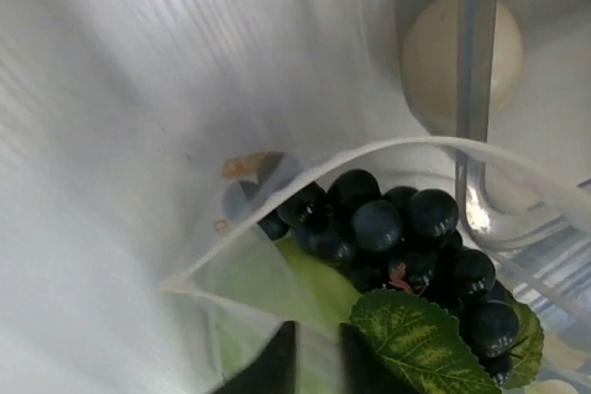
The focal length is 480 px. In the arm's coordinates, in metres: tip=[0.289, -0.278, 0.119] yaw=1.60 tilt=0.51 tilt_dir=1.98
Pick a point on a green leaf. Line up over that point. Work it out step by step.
Green leaf: at (414, 335)
Going straight down, the gripper lands at: (250, 227)
Offset right in the image ~ 0.027 m
Offset up in the image ~ -0.003 m
Image right, in the arm's axes = (cos(yaw), sin(yaw)) = (cos(1.60), sin(1.60)) = (-0.029, 1.000)
Image up, in the arm's axes = (-sin(yaw), cos(yaw)) = (-1.000, -0.029)
Move = offset right * image right + offset up * image up = 0.027 * (-0.029, 1.000) + (-0.003) * (-1.000, -0.029) = (0.002, 0.027) m
Target = tip + move = (0.289, -0.278) + (0.002, 0.027) = (0.291, -0.251) m
Distance to move = sqrt(0.002**2 + 0.027**2) = 0.027 m
Lined up already (within 0.02 m)? 0.027 >= 0.02, so no
